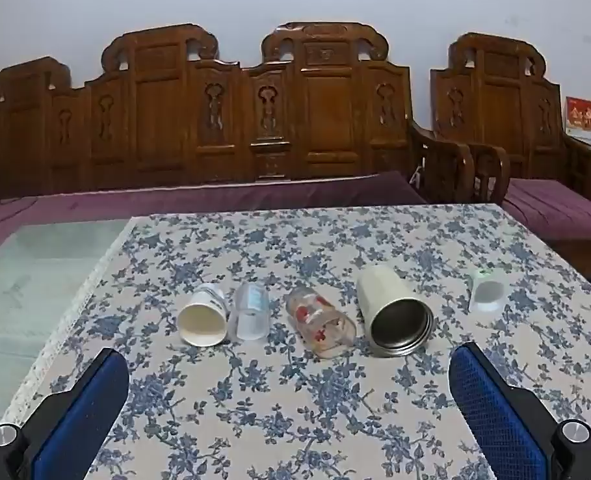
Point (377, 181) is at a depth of 153.3 cm.
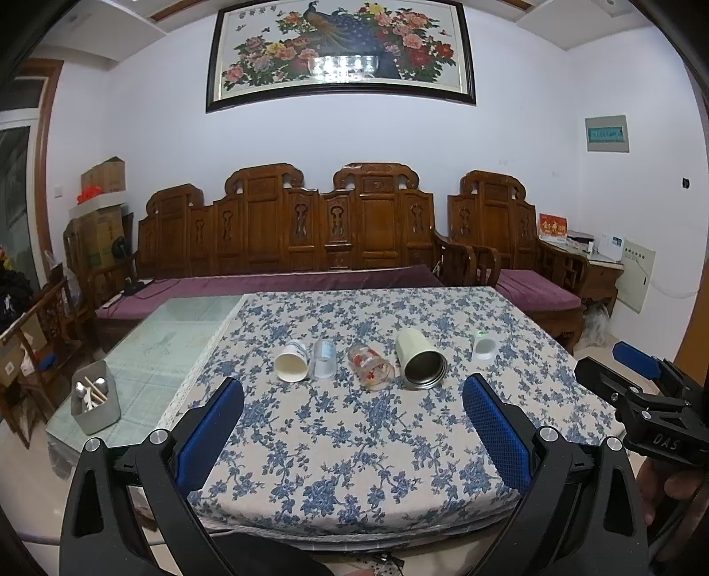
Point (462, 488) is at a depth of 30.3 cm.
